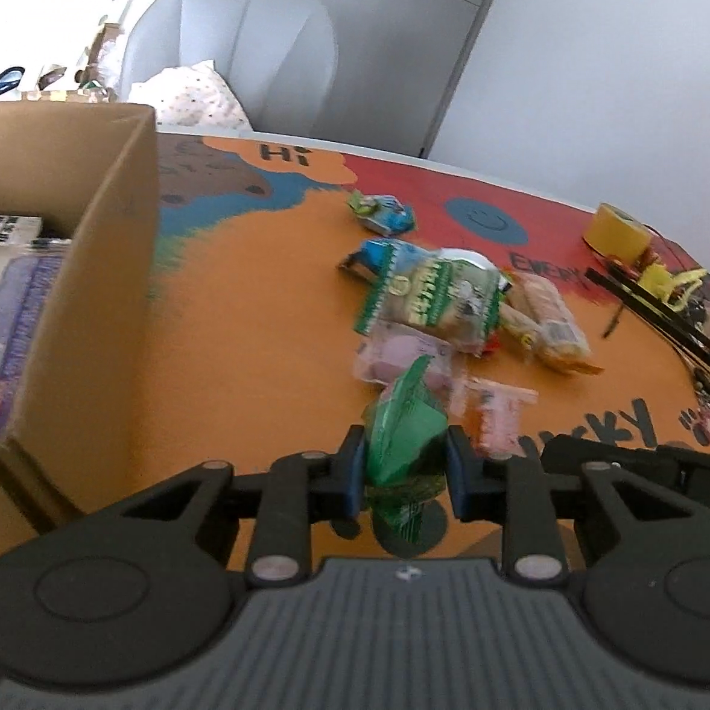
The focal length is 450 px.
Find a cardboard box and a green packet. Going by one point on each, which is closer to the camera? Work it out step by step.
Cardboard box: at (78, 166), depth ≈ 19.0 cm
Green packet: at (447, 294), depth ≈ 26.8 cm
Compare the depths: 19.0 < 26.8
Closer: cardboard box
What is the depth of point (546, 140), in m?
1.258
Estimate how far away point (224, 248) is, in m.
0.289
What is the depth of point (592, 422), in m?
0.284
